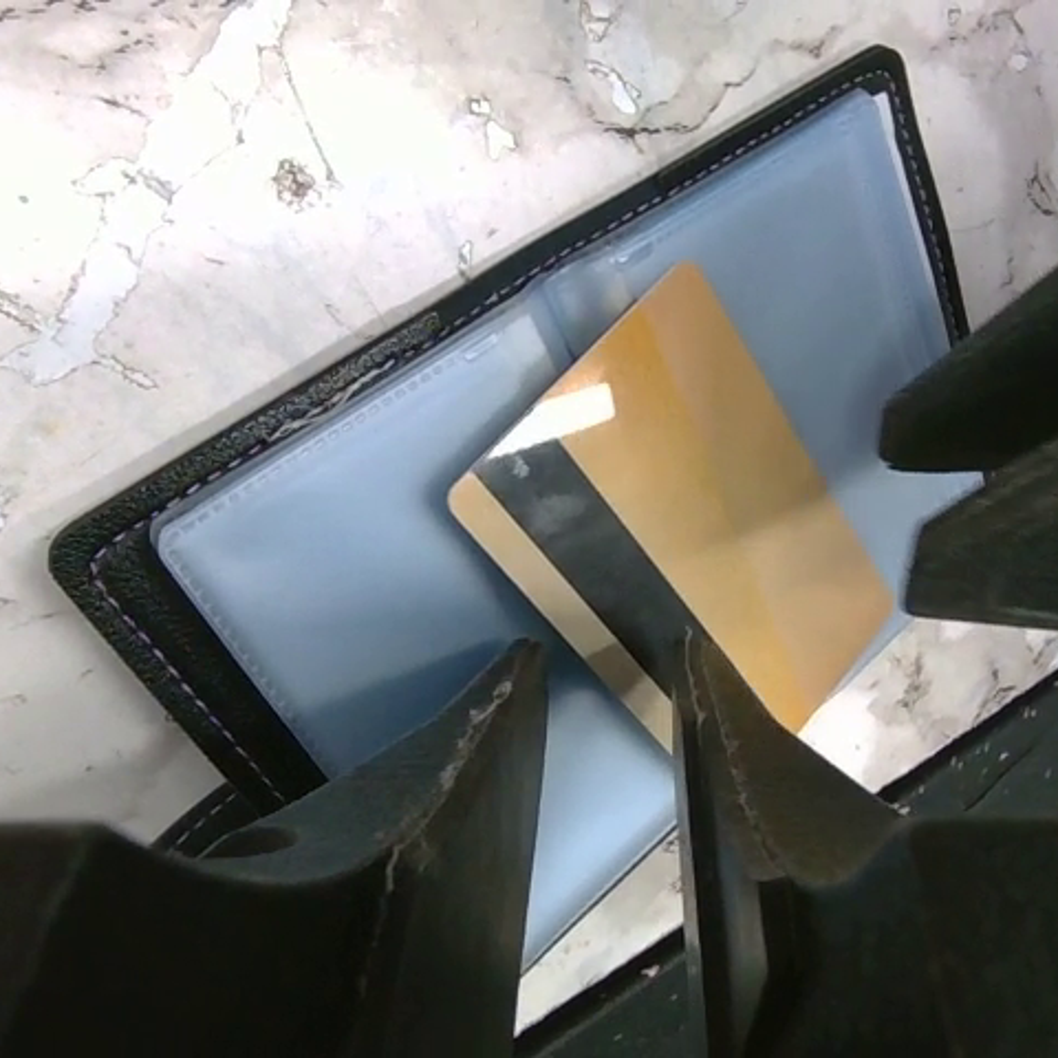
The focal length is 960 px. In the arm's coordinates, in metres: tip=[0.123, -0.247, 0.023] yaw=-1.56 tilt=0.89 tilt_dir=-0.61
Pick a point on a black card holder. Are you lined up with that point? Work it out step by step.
Black card holder: pixel (311, 574)
Where the gripper would land if lowered straight down: (600, 654)
Gap right in the image ≈ -0.042 m
Gap up in the image ≈ 0.017 m
Image right, in the arm's axes = (cos(yaw), sin(yaw)) = (cos(-1.56), sin(-1.56)) = (0.011, -1.000)
Image up, in the arm's axes = (-sin(yaw), cos(yaw)) = (1.000, 0.011)
Move = gap right × image right + gap up × image up = -0.042 × (0.011, -1.000) + 0.017 × (1.000, 0.011) = (0.017, 0.042) m
Target = tip + move = (0.123, -0.247) + (0.017, 0.042) = (0.140, -0.205) m
Length of the move = √(0.017² + 0.042²) = 0.045 m
Lined up (within 0.02 m)? 0.045 ≥ 0.02, so no
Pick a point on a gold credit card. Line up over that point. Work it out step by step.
Gold credit card: pixel (708, 508)
Where the gripper would land if lowered straight down: (600, 654)
Gap right in the image ≈ 0.021 m
Gap up in the image ≈ 0.022 m
Image right, in the arm's axes = (cos(yaw), sin(yaw)) = (cos(-1.56), sin(-1.56)) = (0.011, -1.000)
Image up, in the arm's axes = (-sin(yaw), cos(yaw)) = (1.000, 0.011)
Move = gap right × image right + gap up × image up = 0.021 × (0.011, -1.000) + 0.022 × (1.000, 0.011) = (0.022, -0.021) m
Target = tip + move = (0.123, -0.247) + (0.022, -0.021) = (0.145, -0.268) m
Length of the move = √(0.022² + (-0.021)²) = 0.030 m
Lined up already (within 0.02 m)? 0.030 ≥ 0.02, so no
